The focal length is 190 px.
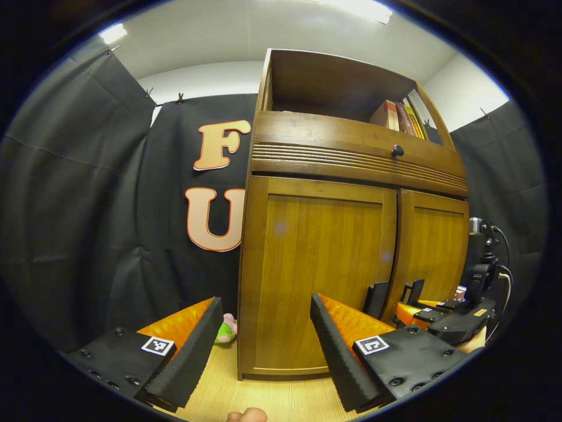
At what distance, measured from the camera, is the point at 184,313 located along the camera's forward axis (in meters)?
0.100

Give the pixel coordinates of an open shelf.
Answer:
(336, 88)

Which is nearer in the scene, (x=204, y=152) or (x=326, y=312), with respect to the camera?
(x=326, y=312)

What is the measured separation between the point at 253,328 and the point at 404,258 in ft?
1.017

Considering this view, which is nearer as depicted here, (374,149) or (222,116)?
(374,149)

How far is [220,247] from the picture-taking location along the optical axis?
31.15 inches

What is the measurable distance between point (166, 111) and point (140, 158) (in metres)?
0.424

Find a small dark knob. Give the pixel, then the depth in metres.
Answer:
(397, 150), 0.303 metres

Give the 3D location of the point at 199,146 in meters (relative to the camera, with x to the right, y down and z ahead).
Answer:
(-0.401, -0.374, 0.828)

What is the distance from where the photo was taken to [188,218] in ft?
2.593

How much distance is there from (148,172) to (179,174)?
0.164m

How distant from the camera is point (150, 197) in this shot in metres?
0.733

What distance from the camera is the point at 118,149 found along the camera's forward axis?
1.836ft

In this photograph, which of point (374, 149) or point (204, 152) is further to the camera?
point (204, 152)

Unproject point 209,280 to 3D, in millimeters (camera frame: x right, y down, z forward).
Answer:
(-335, 378, 792)

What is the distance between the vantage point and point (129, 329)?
0.470 metres

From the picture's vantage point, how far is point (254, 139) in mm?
317

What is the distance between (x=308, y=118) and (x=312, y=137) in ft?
0.183

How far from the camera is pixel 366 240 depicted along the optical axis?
30.6 cm
